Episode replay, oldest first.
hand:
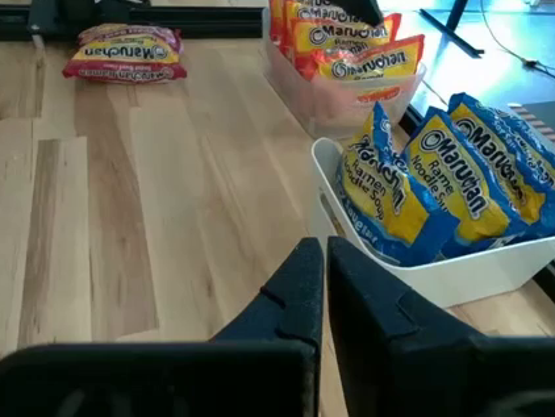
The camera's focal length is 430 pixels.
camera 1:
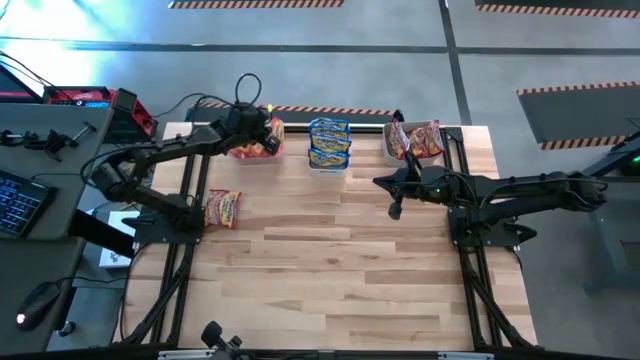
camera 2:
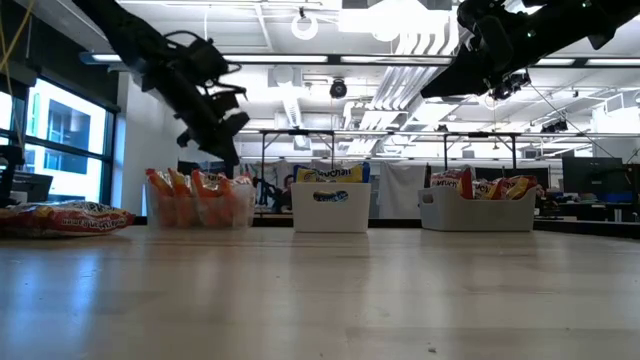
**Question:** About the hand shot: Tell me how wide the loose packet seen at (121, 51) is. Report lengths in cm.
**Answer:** 11.6

